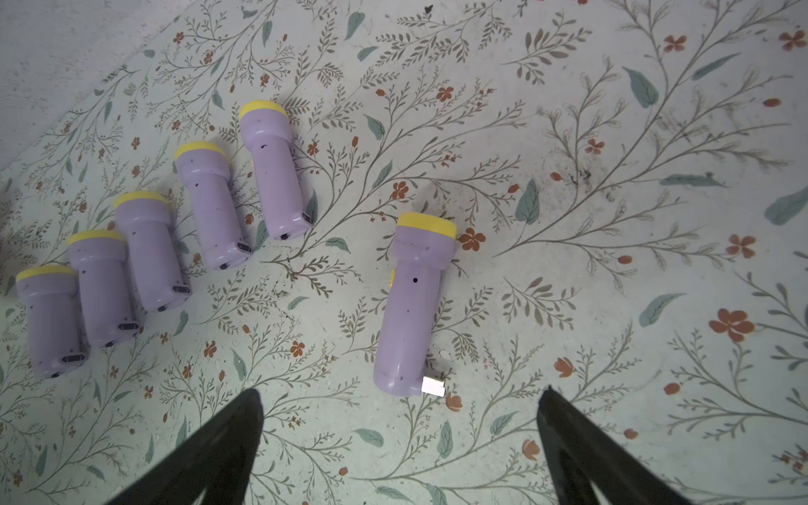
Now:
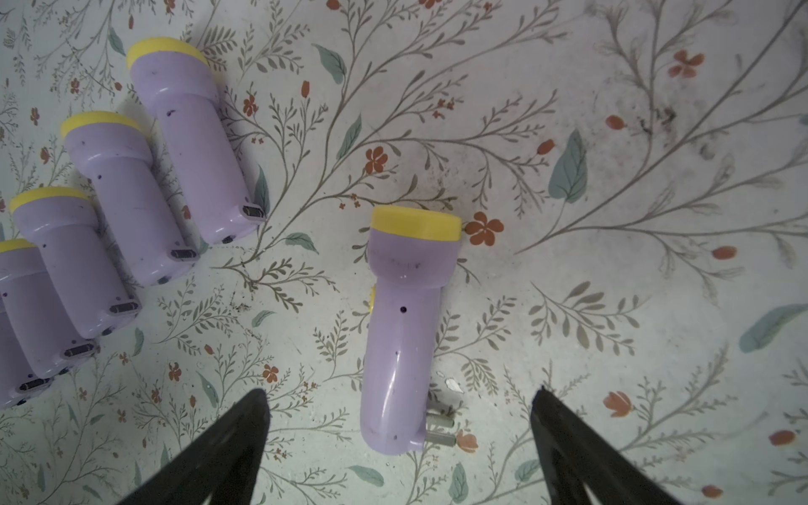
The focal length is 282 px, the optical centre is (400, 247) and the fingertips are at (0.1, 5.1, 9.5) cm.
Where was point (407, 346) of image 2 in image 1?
[416, 307]
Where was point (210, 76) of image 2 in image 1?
[289, 127]
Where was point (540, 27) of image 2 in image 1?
[511, 118]
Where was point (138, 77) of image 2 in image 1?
[247, 122]
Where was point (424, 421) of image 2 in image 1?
[423, 374]
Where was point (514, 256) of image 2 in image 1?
[492, 258]
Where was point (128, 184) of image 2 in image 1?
[214, 192]
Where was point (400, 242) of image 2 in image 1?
[417, 233]
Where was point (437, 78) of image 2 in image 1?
[445, 142]
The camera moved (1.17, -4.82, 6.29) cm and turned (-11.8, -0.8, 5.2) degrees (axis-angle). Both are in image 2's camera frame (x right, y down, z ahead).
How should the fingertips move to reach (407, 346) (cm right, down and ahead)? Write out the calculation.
Match in image 1: (416, 307)
Lens distortion: small
Without the rotation = (416, 307) rotated by (11.8, 0.8, -5.2) degrees = (422, 246)
Parallax in y = 246 - 346 = -100 px
Pixels from centre = 246 - 247 = -1 px
Depth = (focal length * move down - pixels from centre * move ahead) / parallax = (282 * (-4.82) - (-1) * 6.29) / (-100) = (-1359.24 - (-6.29)) / (-100) = -1352.95 / (-100) = 13.5 cm
Right of the camera: about 0.3 cm
Down from the camera: about 4.4 cm
Offset = (right, down, depth) - fingertips = (0.3, 4.4, 13.5) - (0.1, 5.1, 9.5) = (0.2, -0.7, 4.0) cm
Between the fingers? no
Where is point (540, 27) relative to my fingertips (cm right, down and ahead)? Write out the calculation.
Match in image 1: (511, 118)
Lens distortion: small
Without the rotation = (511, 118) rotated by (11.8, 0.8, -5.2) degrees = (514, 26)
Parallax in x = 514 - 540 = -26 px
Pixels from centre = 514 - 400 = 114 px
Depth = (focal length * move right - pixels from centre * move ahead) / parallax = (282 * 1.17 - 114 * 6.29) / (-26) = (329.94 - 717.06) / (-26) = -387.12 / (-26) = 14.9 cm
Right of the camera: about 7.4 cm
Down from the camera: about -10.9 cm
Offset = (right, down, depth) - fingertips = (7.4, -10.9, 14.9) - (0.1, 5.1, 9.5) = (7.3, -16.0, 5.4) cm
Between the fingers? no
